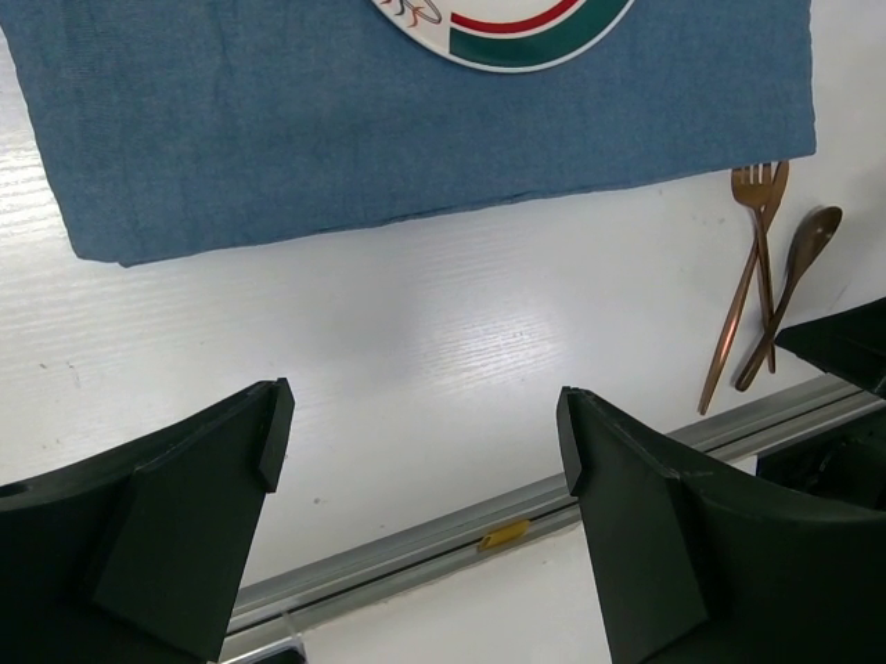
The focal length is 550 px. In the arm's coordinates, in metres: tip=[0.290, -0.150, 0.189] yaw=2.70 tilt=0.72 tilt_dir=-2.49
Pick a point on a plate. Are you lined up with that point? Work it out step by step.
Plate: at (493, 35)
Where the gripper would land, going straight down: (317, 292)
Gap right in the image ≈ 0.096 m
Gap up in the image ≈ 0.138 m
Image right, in the arm's axes = (cos(yaw), sin(yaw)) = (cos(2.70), sin(2.70)) = (-0.904, 0.427)
Image up, in the arm's axes = (-sin(yaw), cos(yaw)) = (-0.427, -0.904)
Move = gap right × image right + gap up × image up = 0.096 × (-0.904, 0.427) + 0.138 × (-0.427, -0.904) = (-0.146, -0.084) m
Goal = tip + move = (0.290, -0.150) + (-0.146, -0.084) = (0.144, -0.234) m
Distance to move = √((-0.146)² + (-0.084)²) = 0.168 m
Lined up (within 0.02 m)? 0.168 ≥ 0.02, so no
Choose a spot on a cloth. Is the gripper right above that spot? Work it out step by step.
Cloth: at (201, 125)
Where the gripper would land, going straight down: (317, 292)
Gap right in the image ≈ -0.053 m
Gap up in the image ≈ 0.087 m
Image right, in the arm's axes = (cos(yaw), sin(yaw)) = (cos(2.70), sin(2.70)) = (-0.904, 0.427)
Image up, in the arm's axes = (-sin(yaw), cos(yaw)) = (-0.427, -0.904)
Move = gap right × image right + gap up × image up = -0.053 × (-0.904, 0.427) + 0.087 × (-0.427, -0.904) = (0.011, -0.101) m
Goal = tip + move = (0.290, -0.150) + (0.011, -0.101) = (0.301, -0.251) m
Distance to move = √(0.011² + (-0.101)²) = 0.102 m
Lined up (within 0.02 m)? 0.102 ≥ 0.02, so no
